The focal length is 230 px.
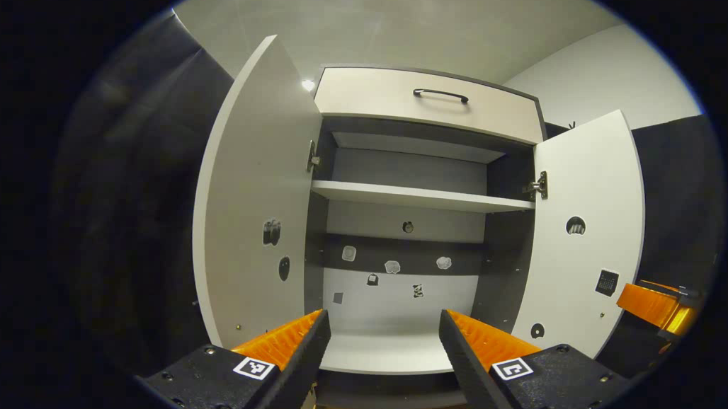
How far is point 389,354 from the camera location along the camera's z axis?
434 millimetres

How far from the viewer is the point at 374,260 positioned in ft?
1.97

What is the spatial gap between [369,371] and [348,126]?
0.60m

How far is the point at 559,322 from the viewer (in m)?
0.21

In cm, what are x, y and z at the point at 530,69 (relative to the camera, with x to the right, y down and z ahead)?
(120.2, -119.5, 105.5)

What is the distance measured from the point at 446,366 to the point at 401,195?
1.407ft

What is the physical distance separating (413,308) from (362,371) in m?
0.26

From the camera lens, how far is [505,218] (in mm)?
458

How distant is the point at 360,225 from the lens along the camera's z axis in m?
0.62

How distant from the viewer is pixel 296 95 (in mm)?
276

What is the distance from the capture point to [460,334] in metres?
0.10

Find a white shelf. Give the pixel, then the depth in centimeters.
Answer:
[422, 198], 38.6 centimeters

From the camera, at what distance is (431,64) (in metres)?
1.30

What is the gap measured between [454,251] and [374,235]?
9.00 inches

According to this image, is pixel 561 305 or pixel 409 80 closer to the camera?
pixel 561 305

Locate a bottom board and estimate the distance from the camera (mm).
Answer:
(387, 352), 449 mm

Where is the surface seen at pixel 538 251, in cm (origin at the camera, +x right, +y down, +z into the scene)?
(31.6, 9.6, 31.4)

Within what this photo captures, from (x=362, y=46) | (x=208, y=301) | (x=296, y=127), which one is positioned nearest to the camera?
(x=208, y=301)

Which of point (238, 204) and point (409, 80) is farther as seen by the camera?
point (409, 80)

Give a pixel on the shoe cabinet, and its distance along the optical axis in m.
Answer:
[422, 97], 0.374 m
